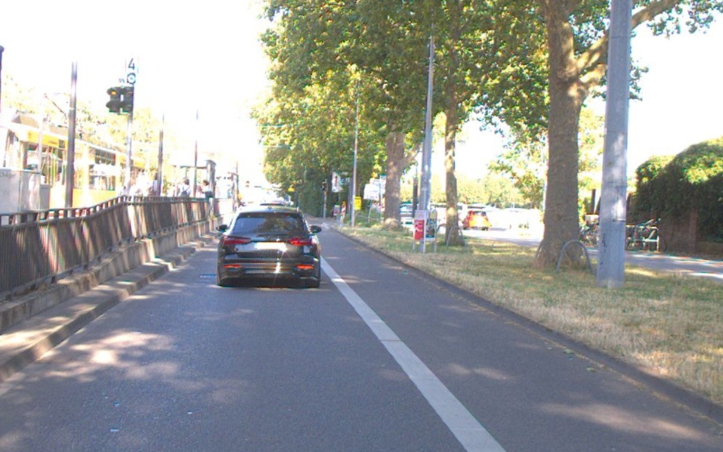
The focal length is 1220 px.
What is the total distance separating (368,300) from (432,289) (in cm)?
322

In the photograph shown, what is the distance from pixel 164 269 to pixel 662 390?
1675 centimetres

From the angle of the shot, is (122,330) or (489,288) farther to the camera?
(489,288)

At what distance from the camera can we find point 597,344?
12.5 metres

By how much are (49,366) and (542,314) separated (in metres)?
6.79

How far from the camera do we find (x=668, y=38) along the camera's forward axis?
3675cm

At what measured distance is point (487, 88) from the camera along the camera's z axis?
131ft

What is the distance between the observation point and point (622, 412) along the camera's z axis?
9.11 meters

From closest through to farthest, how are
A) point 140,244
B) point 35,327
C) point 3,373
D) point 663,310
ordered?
point 3,373
point 35,327
point 663,310
point 140,244

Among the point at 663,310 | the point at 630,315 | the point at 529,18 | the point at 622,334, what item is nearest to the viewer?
the point at 622,334

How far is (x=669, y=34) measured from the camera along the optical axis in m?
36.7

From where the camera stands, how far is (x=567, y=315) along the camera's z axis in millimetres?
15614

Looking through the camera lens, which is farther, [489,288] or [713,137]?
[713,137]

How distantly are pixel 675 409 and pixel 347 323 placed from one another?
21.2ft

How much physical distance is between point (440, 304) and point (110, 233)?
6360 millimetres

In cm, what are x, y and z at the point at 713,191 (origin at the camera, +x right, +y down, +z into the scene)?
(1237, -116, 4363)

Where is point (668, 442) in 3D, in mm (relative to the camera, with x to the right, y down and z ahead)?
(1971, 1325, 8004)

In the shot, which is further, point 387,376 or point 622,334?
point 622,334

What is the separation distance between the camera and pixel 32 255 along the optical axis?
14.4m

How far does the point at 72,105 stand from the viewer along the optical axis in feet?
59.2

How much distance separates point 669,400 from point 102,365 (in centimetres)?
492

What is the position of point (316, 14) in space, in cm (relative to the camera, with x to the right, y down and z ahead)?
(-155, -698, 4212)

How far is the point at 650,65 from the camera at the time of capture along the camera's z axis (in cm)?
4153
